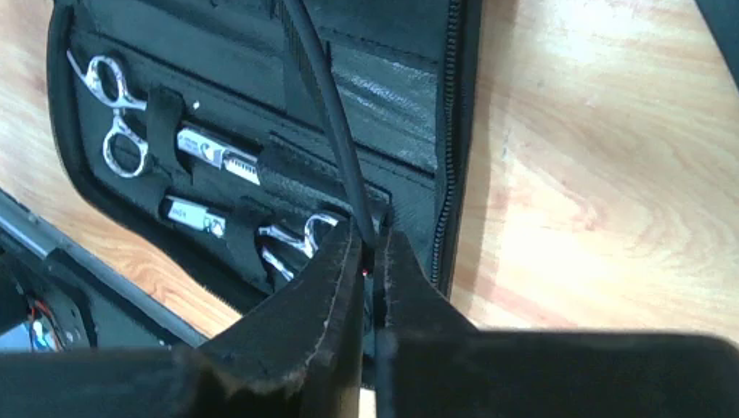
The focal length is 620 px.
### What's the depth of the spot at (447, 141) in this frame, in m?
Its depth is about 0.174 m.

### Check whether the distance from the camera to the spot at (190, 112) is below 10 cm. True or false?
False

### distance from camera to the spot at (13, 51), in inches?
Looks like 13.8 in.

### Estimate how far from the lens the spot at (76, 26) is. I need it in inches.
About 10.9 in from the camera.

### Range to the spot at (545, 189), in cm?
16.9 cm, roughly.

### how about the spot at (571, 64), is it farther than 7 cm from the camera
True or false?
True

